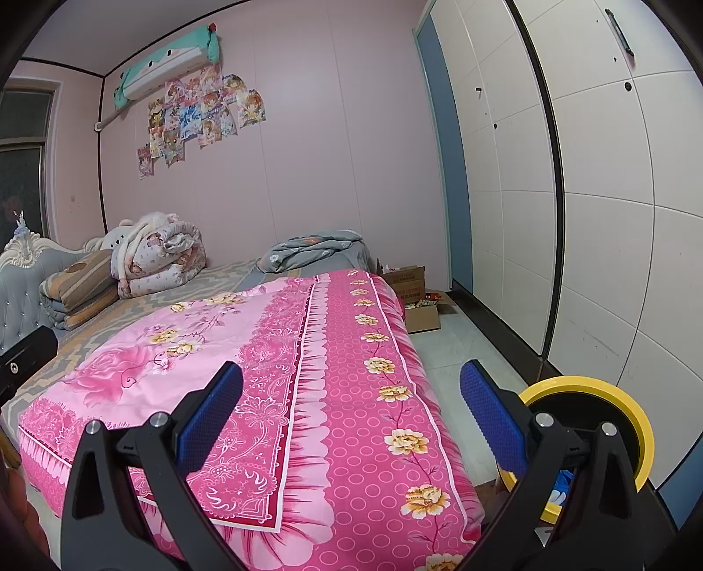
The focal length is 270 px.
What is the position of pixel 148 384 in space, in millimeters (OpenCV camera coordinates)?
(-425, 206, 413)

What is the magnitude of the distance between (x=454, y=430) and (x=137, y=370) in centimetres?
104.7

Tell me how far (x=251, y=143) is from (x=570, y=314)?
80.95 inches

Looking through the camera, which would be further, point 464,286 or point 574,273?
point 464,286

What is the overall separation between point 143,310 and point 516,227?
1.829m

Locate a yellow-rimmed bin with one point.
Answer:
(615, 409)

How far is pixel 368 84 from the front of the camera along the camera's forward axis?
1.502 metres

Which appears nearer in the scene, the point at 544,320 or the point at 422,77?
the point at 544,320

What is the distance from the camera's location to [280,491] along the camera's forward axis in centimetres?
20.3

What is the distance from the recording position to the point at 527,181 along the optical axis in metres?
0.820

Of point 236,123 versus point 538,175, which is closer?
point 538,175

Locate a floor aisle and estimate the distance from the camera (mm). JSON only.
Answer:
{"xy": [466, 347], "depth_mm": 1392}

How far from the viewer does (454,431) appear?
0.878 metres

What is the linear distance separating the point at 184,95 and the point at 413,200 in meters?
2.039

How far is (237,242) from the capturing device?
6.111 ft

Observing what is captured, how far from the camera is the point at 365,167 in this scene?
170.9 cm

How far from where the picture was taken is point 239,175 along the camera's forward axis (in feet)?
5.591

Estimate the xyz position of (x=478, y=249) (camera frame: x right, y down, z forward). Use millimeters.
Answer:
(704, -202, 1399)

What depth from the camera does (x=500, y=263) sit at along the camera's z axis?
3.869 ft
